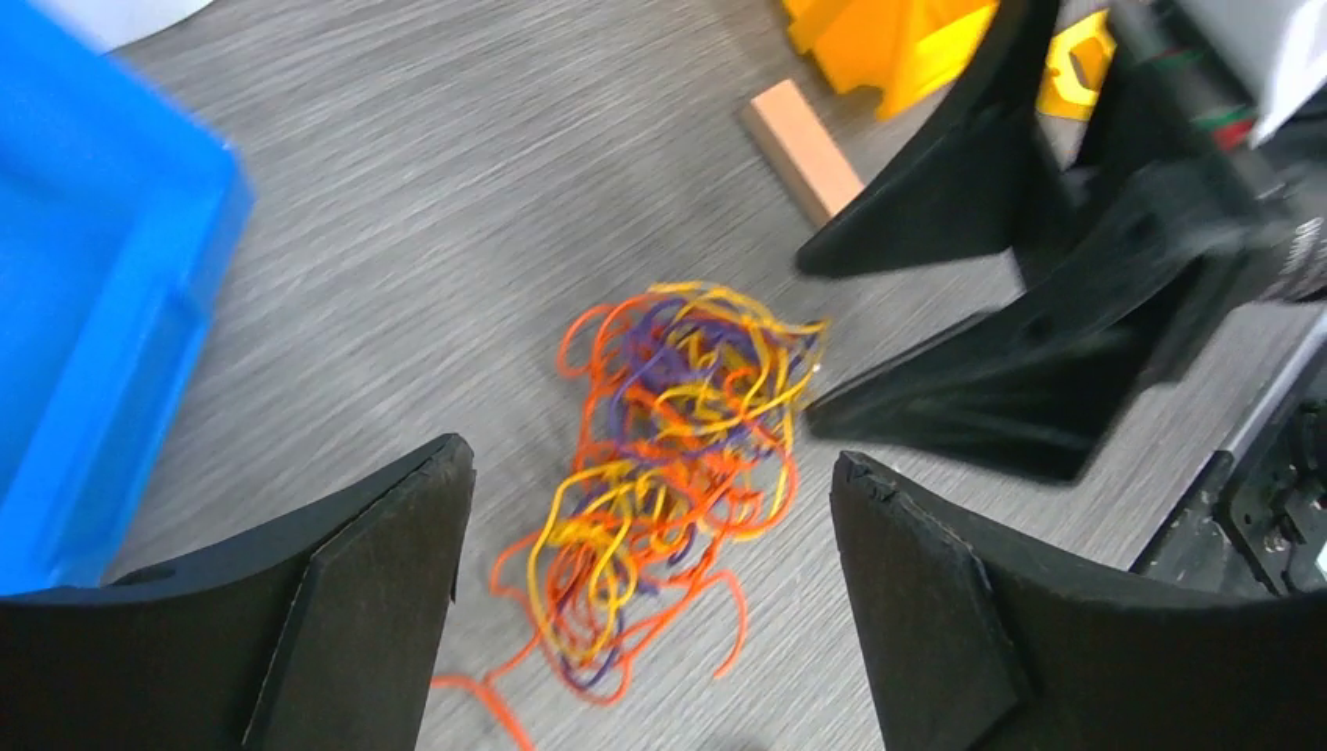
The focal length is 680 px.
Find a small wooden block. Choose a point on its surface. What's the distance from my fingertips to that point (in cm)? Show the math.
Where the fingertips would meet: pixel (649, 460), depth ≈ 14.9 cm
Small wooden block: pixel (789, 133), depth ≈ 30.4 cm
Ahead = object depth - fingertip depth = 30.4 - 14.9 = 15.5 cm
Right of the fingertips ≈ 6.0 cm
Down from the fingertips ≈ -12.8 cm
Distance = √(ahead² + right² + down²) = √(15.5² + 6.0² + (-12.8)²) = 21.0 cm
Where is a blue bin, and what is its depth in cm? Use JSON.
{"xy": [125, 199], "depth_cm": 19.2}
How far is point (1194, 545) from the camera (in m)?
0.37
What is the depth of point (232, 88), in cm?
23.5
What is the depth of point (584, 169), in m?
0.28
